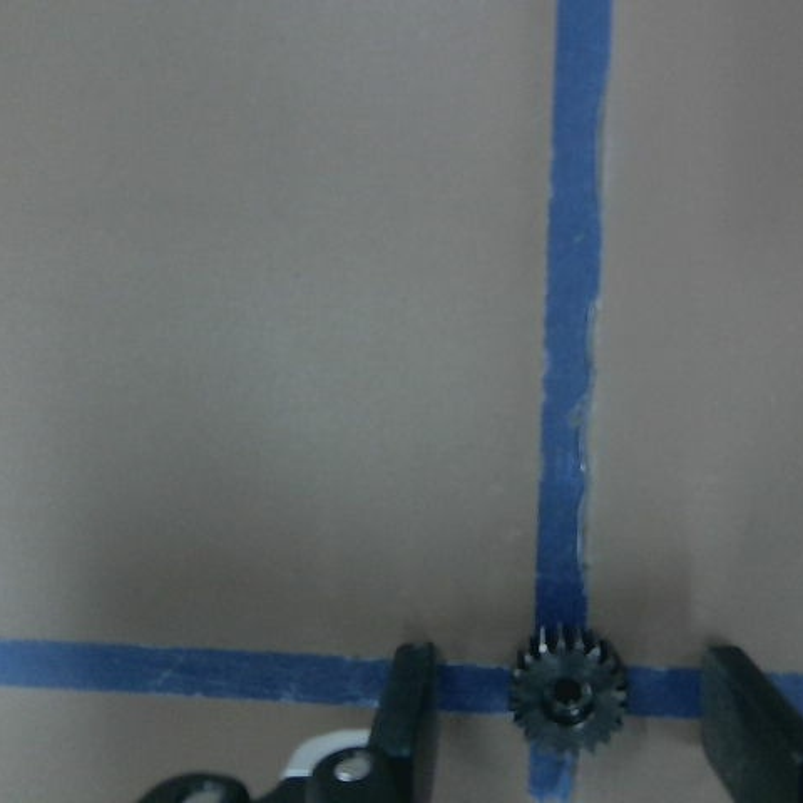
Query: Looking at the picture, what's the actual width of the small dark bearing gear? Tell me briefly.
Result: Probably around 21 millimeters.
